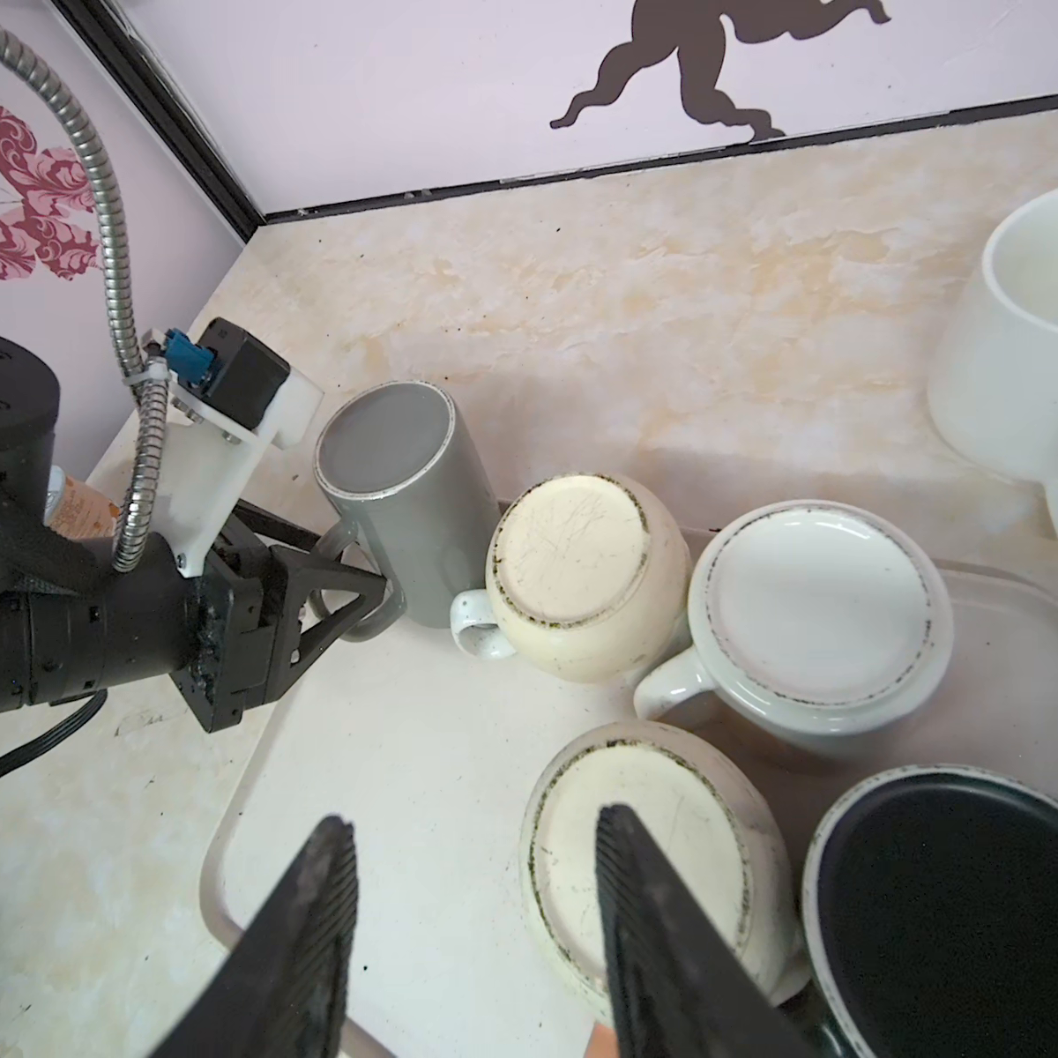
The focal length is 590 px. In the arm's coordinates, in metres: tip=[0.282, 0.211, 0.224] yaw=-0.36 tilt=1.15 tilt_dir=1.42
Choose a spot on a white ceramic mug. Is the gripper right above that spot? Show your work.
White ceramic mug: pixel (576, 604)
Where the gripper would land: (673, 920)
Offset right in the image ≈ -0.004 m
Offset up in the image ≈ 0.093 m
Image right, in the arm's axes = (cos(yaw), sin(yaw)) = (cos(-0.36), sin(-0.36)) = (0.936, -0.352)
Image up, in the arm's axes = (-sin(yaw), cos(yaw)) = (0.352, 0.936)
Move = offset right × image right + offset up × image up = -0.004 × (0.936, -0.352) + 0.093 × (0.352, 0.936) = (0.029, 0.088) m
Target = tip + move = (0.282, 0.211) + (0.029, 0.088) = (0.311, 0.299) m
Length of the move = √(0.029² + 0.088²) = 0.093 m
Lined up (within 0.02 m)? 0.093 ≥ 0.02, so no
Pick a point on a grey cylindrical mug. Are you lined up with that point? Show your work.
Grey cylindrical mug: pixel (399, 472)
Where the gripper would land: (673, 920)
Offset right in the image ≈ -0.074 m
Offset up in the image ≈ 0.162 m
Image right, in the arm's axes = (cos(yaw), sin(yaw)) = (cos(-0.36), sin(-0.36)) = (0.936, -0.352)
Image up, in the arm's axes = (-sin(yaw), cos(yaw)) = (0.352, 0.936)
Move = offset right × image right + offset up × image up = -0.074 × (0.936, -0.352) + 0.162 × (0.352, 0.936) = (-0.012, 0.178) m
Target = tip + move = (0.282, 0.211) + (-0.012, 0.178) = (0.270, 0.389) m
Length of the move = √((-0.012)² + 0.178²) = 0.178 m
Lined up (within 0.02 m)? 0.178 ≥ 0.02, so no
